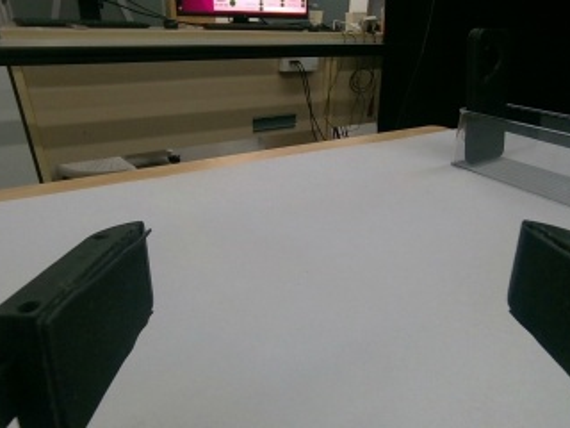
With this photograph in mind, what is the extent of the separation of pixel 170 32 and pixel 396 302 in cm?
135.8

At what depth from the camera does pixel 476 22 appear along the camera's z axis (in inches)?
47.92

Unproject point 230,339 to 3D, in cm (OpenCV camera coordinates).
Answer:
(-3.2, 7.3, 22.5)

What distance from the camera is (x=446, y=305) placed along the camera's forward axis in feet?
0.84

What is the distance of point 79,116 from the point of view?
1.30 metres

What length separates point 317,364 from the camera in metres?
0.21

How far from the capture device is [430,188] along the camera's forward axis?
44.1 centimetres

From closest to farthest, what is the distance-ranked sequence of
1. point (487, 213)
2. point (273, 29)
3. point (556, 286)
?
point (556, 286), point (487, 213), point (273, 29)

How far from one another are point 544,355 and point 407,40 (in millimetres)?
1456

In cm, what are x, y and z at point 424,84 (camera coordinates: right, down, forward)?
(52.3, -48.4, 143.9)

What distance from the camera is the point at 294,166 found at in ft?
1.61

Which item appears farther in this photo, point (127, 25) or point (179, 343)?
point (127, 25)

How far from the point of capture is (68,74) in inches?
48.41

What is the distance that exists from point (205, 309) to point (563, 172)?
1.278 ft

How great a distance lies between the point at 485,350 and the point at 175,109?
1411mm

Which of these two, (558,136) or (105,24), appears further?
(105,24)

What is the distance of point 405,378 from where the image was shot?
20.2 centimetres
